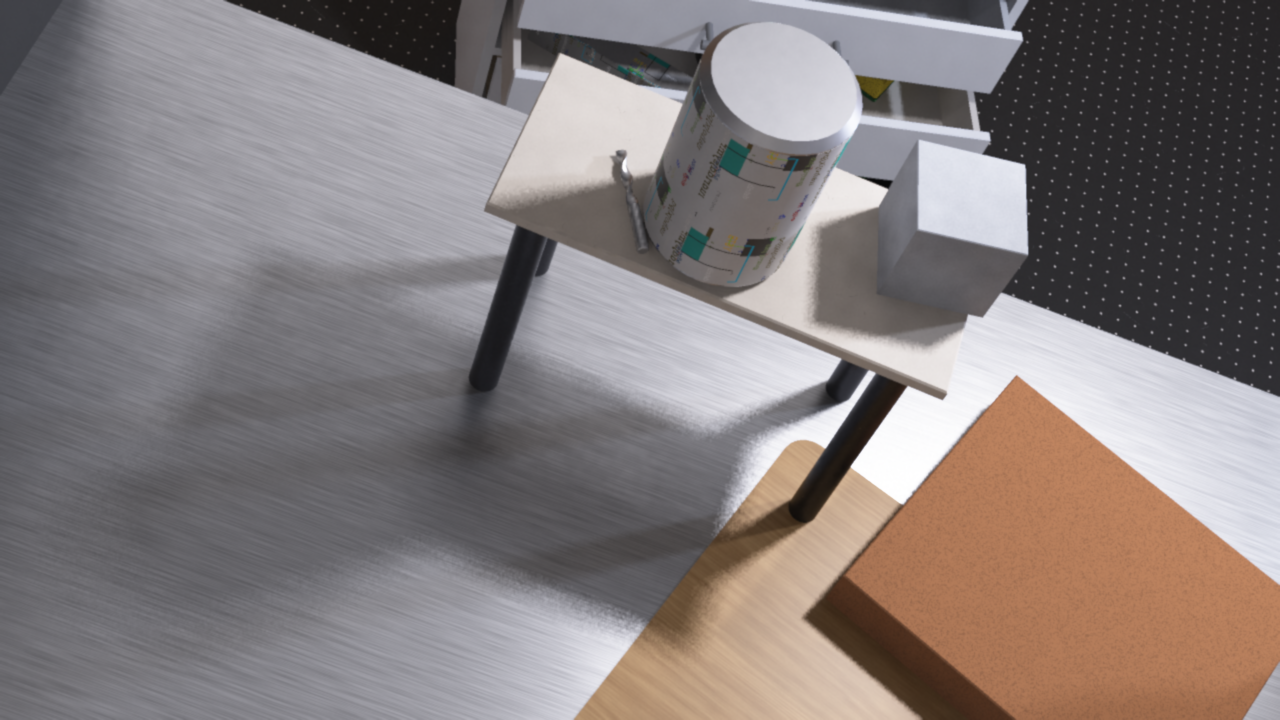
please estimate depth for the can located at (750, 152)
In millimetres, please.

777 mm.

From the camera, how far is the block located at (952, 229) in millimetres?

843 mm.

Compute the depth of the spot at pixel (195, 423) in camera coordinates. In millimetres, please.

939 mm.

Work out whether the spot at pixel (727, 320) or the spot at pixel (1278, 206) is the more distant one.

The spot at pixel (1278, 206).

